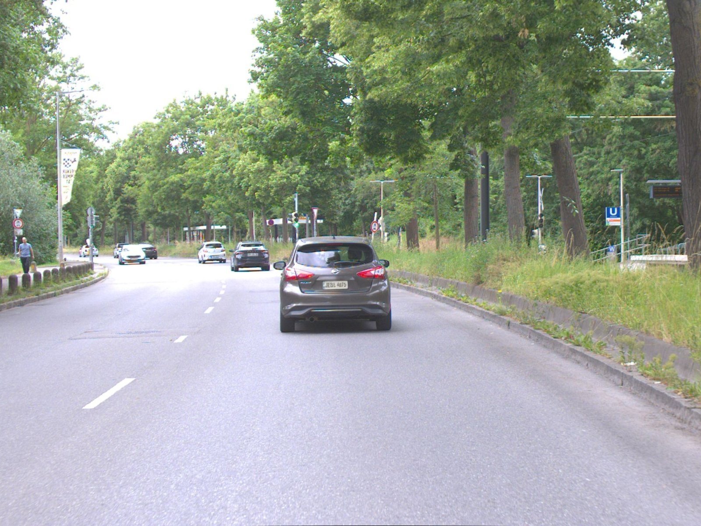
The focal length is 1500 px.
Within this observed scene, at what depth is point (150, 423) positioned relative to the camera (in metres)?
12.5

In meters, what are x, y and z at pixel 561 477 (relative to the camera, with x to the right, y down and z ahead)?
(1.36, 1.37, 9.66)

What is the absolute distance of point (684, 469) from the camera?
32.6 feet

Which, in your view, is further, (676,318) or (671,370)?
(676,318)

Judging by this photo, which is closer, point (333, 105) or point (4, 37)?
point (4, 37)

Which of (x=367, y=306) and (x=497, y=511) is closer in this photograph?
(x=497, y=511)

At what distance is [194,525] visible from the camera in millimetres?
8101

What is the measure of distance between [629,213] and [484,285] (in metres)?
44.3

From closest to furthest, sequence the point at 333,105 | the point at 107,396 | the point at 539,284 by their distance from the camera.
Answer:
the point at 107,396, the point at 539,284, the point at 333,105

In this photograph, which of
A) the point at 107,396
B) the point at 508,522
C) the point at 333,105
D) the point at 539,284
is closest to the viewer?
the point at 508,522

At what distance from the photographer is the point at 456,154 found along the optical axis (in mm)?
52925

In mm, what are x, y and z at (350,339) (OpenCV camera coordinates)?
(3, 1132, 22558)

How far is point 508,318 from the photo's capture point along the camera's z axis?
994 inches

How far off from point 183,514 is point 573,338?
38.5 ft

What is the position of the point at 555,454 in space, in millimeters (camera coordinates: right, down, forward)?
(1449, 1346, 10615)

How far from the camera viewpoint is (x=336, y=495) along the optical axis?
29.1ft

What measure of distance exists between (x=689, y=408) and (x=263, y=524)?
5.24 metres

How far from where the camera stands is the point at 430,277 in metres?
42.5

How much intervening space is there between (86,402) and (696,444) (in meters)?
5.90

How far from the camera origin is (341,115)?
2286 inches

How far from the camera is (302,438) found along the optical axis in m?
11.6

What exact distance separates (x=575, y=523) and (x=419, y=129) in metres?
37.6

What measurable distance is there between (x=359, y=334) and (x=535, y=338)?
3031 millimetres
